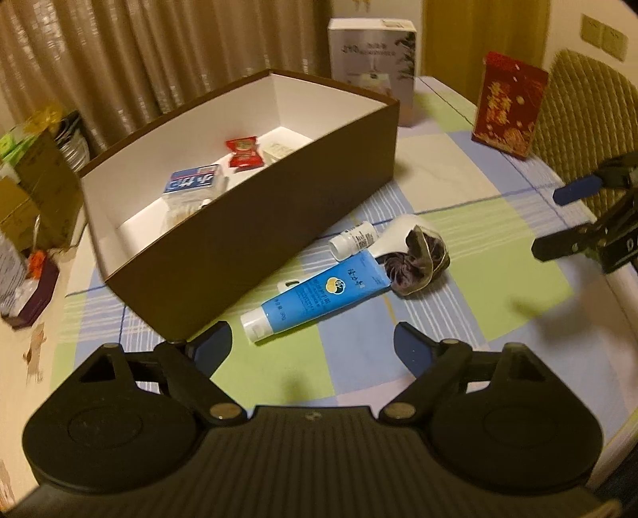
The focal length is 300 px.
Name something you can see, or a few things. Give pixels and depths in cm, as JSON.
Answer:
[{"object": "dark scrunchie", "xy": [417, 265], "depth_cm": 24.3}, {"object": "red gift box", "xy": [509, 106], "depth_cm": 34.9}, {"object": "brown open box", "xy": [247, 239], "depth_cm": 25.3}, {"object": "blue tube", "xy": [319, 295], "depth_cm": 26.2}, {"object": "small white bottle", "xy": [353, 240], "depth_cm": 29.6}, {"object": "blue-white pack", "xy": [193, 182], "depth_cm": 37.3}]

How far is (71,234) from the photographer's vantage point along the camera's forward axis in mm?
871

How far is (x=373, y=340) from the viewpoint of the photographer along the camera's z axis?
0.823 ft

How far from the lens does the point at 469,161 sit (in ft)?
1.33

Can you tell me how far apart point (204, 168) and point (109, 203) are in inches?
5.96

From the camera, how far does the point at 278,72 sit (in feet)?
1.34

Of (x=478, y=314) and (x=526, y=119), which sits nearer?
(x=478, y=314)

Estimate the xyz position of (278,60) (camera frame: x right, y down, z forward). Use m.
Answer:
(-0.193, -0.996, 1.256)

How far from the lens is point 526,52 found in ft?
1.86

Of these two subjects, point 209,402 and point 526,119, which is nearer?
point 209,402

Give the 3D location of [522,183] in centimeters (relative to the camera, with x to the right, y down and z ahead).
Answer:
(31.7, -11.3, 36.8)

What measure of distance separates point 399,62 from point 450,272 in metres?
0.33

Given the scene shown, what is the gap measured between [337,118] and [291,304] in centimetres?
27.6

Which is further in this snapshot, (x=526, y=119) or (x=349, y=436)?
(x=526, y=119)

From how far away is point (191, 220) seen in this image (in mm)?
199

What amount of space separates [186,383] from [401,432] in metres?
0.06

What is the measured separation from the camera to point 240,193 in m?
0.22

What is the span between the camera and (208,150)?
426mm
